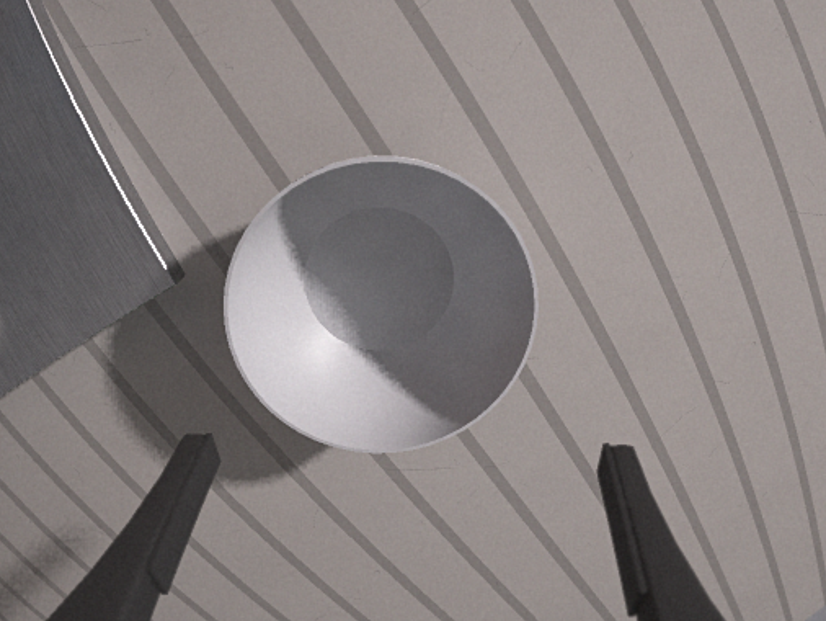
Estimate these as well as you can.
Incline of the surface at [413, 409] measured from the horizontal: 65°
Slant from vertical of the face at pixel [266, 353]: 24°
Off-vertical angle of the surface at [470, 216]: 35°
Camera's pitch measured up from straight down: 21°
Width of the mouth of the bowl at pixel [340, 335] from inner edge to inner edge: 9.6 centimetres
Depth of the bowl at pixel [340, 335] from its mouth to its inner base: 3.8 centimetres
